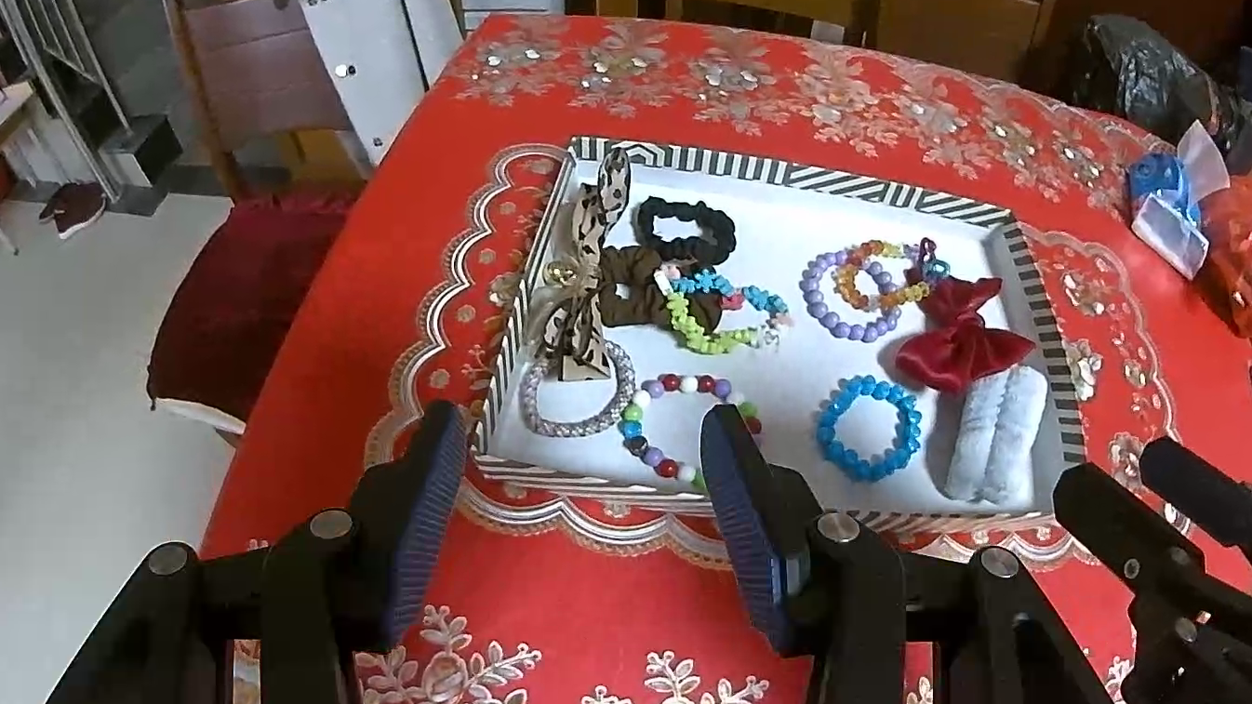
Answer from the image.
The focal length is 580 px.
### Which appears later when sweeping across the photo from right to left, the black scrunchie at <699, 250> or the red bow at <962, 351>?
the black scrunchie

### Tapping the red bow at <962, 351> on its left side as the camera sees it: will that move the red bow at <962, 351> away from the black scrunchie at <699, 250>?
yes

